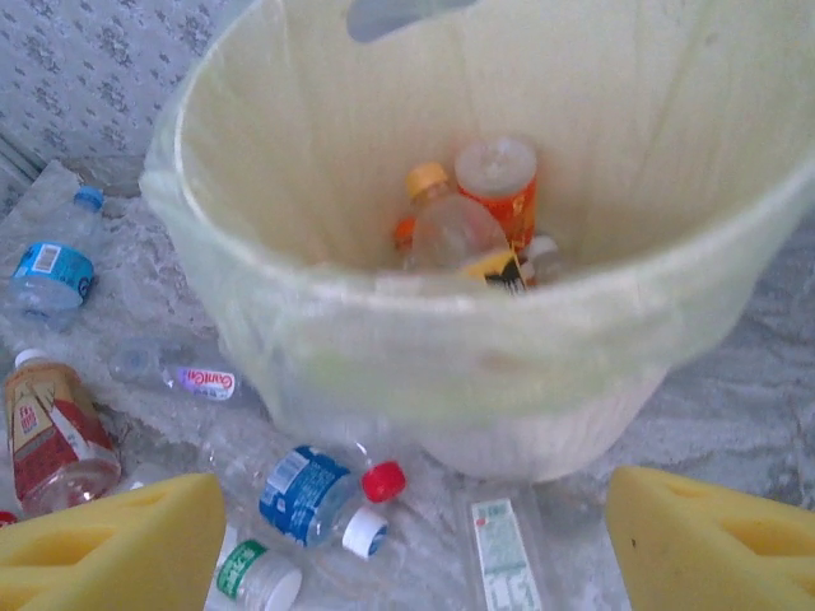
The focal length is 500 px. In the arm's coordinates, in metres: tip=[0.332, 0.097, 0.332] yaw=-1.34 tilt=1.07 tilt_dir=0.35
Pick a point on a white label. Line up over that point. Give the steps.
White label: at (511, 591)
Going straight down, the gripper lands at: (502, 601)
Offset right in the picture ≈ 0.005 m
Offset up in the picture ≈ 0.006 m
Picture right, in the arm's axes = (cos(yaw), sin(yaw)) = (cos(-1.34), sin(-1.34)) = (0.229, -0.973)
Picture up, in the arm's axes = (-sin(yaw), cos(yaw)) = (0.973, 0.229)
Move = offset right · picture right + offset up · picture up = 0.005 · (0.229, -0.973) + 0.006 · (0.973, 0.229) = (0.007, -0.003) m
Target = tip + move = (0.332, 0.097) + (0.007, -0.003) = (0.339, 0.094) m
Distance to move = √(0.007² + (-0.003)²) = 0.008 m
Lined up to begin with (within 0.02 m)? 0.008 < 0.02, so yes
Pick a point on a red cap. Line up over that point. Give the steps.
Red cap: at (383, 480)
Going straight down, the gripper lands at: (502, 601)
Offset right in the picture ≈ -0.078 m
Offset up in the picture ≈ 0.082 m
Picture right, in the arm's axes = (cos(yaw), sin(yaw)) = (cos(-1.34), sin(-1.34)) = (0.229, -0.973)
Picture up, in the arm's axes = (-sin(yaw), cos(yaw)) = (0.973, 0.229)
Move = offset right · picture right + offset up · picture up = -0.078 · (0.229, -0.973) + 0.082 · (0.973, 0.229) = (0.062, 0.095) m
Target = tip + move = (0.332, 0.097) + (0.062, 0.095) = (0.394, 0.192) m
Distance to move = √(0.062² + 0.095²) = 0.113 m
Lined up to begin with (within 0.02 m)? 0.113 ≥ 0.02, so no
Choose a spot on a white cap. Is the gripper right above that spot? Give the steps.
White cap: at (363, 535)
Going straight down, the gripper lands at: (502, 601)
Offset right in the picture ≈ -0.093 m
Offset up in the picture ≈ 0.045 m
Picture right, in the arm's axes = (cos(yaw), sin(yaw)) = (cos(-1.34), sin(-1.34)) = (0.229, -0.973)
Picture up, in the arm's axes = (-sin(yaw), cos(yaw)) = (0.973, 0.229)
Move = offset right · picture right + offset up · picture up = -0.093 · (0.229, -0.973) + 0.045 · (0.973, 0.229) = (0.022, 0.101) m
Target = tip + move = (0.332, 0.097) + (0.022, 0.101) = (0.354, 0.198) m
Distance to move = √(0.022² + 0.101²) = 0.103 m
Lined up (within 0.02 m)? 0.103 ≥ 0.02, so no
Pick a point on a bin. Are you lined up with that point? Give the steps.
Bin: at (666, 111)
Going straight down, the gripper lands at: (502, 601)
Offset right in the picture ≈ 0.131 m
Offset up in the picture ≈ 0.231 m
Picture right, in the arm's axes = (cos(yaw), sin(yaw)) = (cos(-1.34), sin(-1.34)) = (0.229, -0.973)
Picture up, in the arm's axes = (-sin(yaw), cos(yaw)) = (0.973, 0.229)
Move = offset right · picture right + offset up · picture up = 0.131 · (0.229, -0.973) + 0.231 · (0.973, 0.229) = (0.255, -0.075) m
Target = tip + move = (0.332, 0.097) + (0.255, -0.075) = (0.587, 0.022) m
Distance to move = √(0.255² + (-0.075)²) = 0.266 m
Lined up (within 0.02 m)? 0.266 ≥ 0.02, so no
